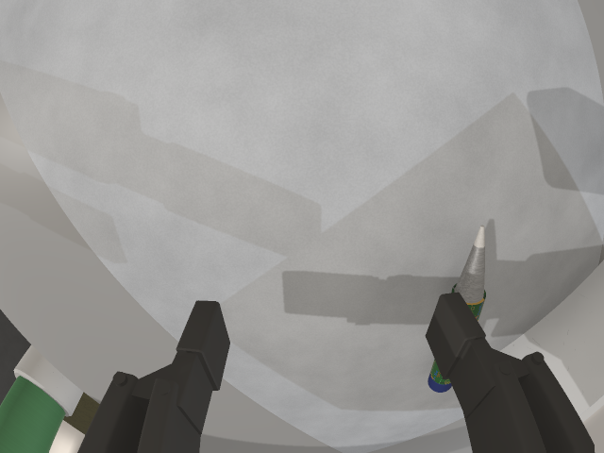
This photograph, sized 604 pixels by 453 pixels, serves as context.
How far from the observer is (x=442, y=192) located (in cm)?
10.4

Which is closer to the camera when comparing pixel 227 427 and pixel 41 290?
pixel 41 290

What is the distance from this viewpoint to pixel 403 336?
5.57 inches

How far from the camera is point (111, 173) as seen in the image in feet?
0.32

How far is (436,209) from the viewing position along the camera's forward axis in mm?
107

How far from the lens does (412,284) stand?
125mm

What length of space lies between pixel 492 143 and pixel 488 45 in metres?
0.04

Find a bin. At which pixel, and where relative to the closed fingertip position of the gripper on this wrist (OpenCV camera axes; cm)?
(573, 343), offset (17.7, 4.4, 1.4)

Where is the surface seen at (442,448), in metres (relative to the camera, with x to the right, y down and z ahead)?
(0.197, 0.312, 0.269)

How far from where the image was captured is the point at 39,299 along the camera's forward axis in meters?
0.13

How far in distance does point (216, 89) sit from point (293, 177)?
0.04m

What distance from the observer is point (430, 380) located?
15.0 centimetres

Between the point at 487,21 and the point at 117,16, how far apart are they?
144 millimetres

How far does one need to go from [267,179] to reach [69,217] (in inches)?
4.10

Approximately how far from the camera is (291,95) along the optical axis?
0.09 metres

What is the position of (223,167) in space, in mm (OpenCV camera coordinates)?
(-29, -22, 99)

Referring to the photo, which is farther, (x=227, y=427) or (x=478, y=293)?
(x=227, y=427)

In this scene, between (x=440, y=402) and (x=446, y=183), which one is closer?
(x=446, y=183)

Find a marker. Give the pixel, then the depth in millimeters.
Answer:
(471, 295), 110 millimeters
